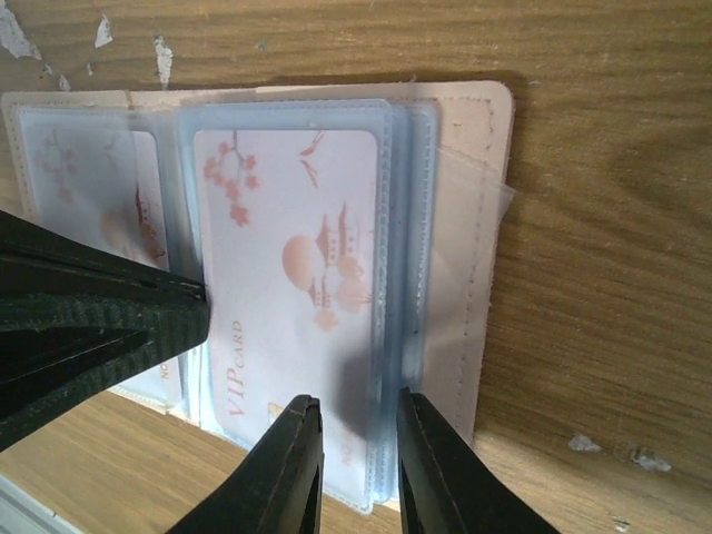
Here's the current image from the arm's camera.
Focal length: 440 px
What is the range offset of the spot at (61, 122) behind the spot at (250, 30)? Round it. Say it as you would aloud.
Three centimetres
Distance, the spot at (309, 21) to the spot at (495, 244)? Round it. Say it as you would aloud.
Six centimetres
Out of the spot at (309, 21) and the spot at (96, 79), which is closer in?
The spot at (309, 21)
